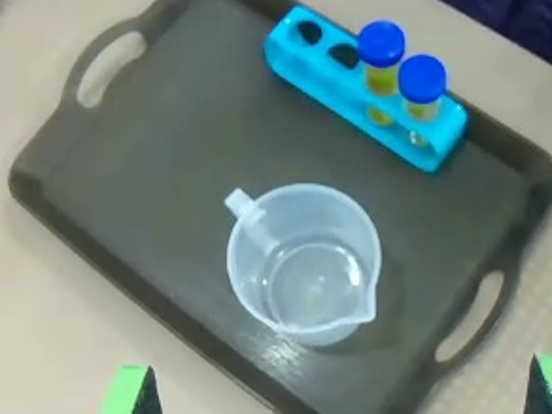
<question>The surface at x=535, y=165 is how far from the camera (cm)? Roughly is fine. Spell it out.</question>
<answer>Fifty-two centimetres.</answer>
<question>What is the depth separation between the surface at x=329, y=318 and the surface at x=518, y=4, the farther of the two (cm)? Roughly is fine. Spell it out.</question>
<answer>Ten centimetres.</answer>
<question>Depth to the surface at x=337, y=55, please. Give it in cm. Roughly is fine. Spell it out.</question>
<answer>Fifty-four centimetres.</answer>
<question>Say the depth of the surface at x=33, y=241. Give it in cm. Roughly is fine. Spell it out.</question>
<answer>Fifty-eight centimetres.</answer>
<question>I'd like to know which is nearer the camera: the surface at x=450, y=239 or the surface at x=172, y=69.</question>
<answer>The surface at x=450, y=239.</answer>
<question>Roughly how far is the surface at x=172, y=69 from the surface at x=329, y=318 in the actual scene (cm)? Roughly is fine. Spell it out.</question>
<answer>Twenty-seven centimetres.</answer>
